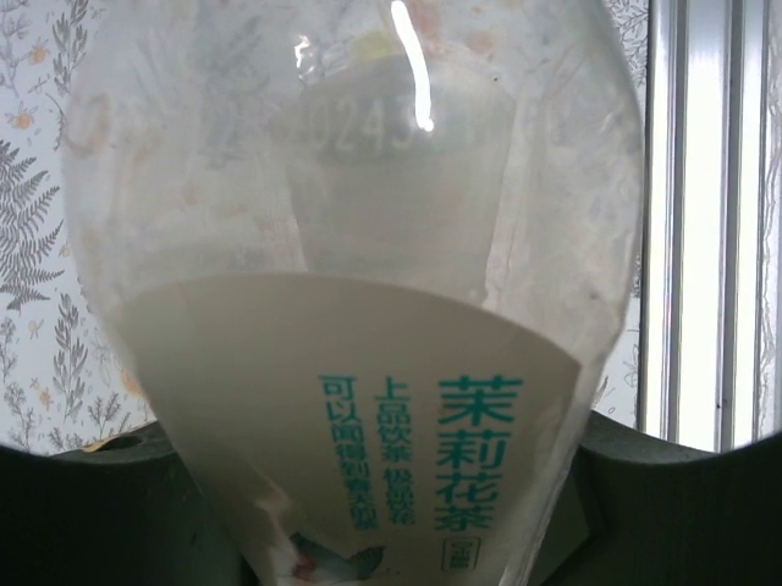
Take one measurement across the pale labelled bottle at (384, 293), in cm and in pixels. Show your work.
Physical size ≈ 41.1 cm
Endpoints: (88, 293), (628, 293)
Size in pixels = 628 - 88 = 540 px
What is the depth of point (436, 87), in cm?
30.3
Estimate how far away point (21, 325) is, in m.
0.42
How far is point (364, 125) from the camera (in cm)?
29.9
